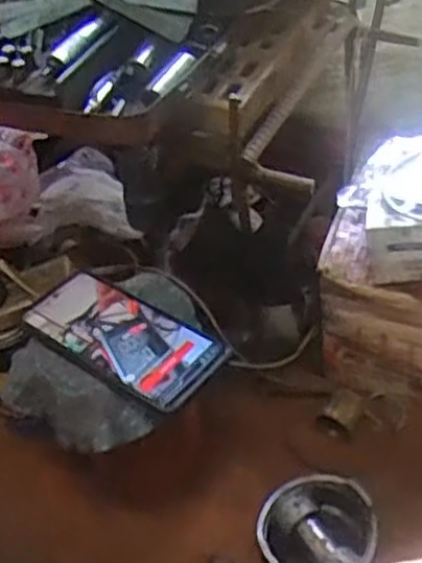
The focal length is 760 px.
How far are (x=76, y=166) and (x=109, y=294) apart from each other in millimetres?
261

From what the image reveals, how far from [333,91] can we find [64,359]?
62.7cm

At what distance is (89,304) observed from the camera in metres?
0.647

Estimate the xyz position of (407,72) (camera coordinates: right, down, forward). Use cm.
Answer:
(28.4, -30.0, 106.3)

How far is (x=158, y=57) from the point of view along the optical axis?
2.028ft

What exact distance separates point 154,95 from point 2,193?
35.7 centimetres

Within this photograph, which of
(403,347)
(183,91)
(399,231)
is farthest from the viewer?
(403,347)

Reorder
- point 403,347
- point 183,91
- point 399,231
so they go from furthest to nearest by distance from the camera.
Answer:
point 403,347
point 399,231
point 183,91

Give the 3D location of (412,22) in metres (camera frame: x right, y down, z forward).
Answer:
(0.284, -0.366, 1.036)

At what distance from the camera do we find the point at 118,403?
1.972ft

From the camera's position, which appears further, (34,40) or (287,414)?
(287,414)

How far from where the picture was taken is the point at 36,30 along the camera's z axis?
0.604 m

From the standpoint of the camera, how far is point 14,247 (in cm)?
89.4

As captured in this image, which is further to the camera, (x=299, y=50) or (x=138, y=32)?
(x=299, y=50)

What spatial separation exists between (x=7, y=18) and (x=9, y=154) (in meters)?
0.260

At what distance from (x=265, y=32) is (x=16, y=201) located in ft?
1.185

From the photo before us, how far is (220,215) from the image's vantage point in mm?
639

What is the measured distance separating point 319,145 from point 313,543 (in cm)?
63.4

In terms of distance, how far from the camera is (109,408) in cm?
59.9

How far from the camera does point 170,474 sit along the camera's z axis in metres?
0.733

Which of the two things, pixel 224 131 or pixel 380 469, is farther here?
pixel 380 469

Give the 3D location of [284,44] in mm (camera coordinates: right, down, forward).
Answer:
(67, -218, 683)

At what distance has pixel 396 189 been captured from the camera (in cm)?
66.7
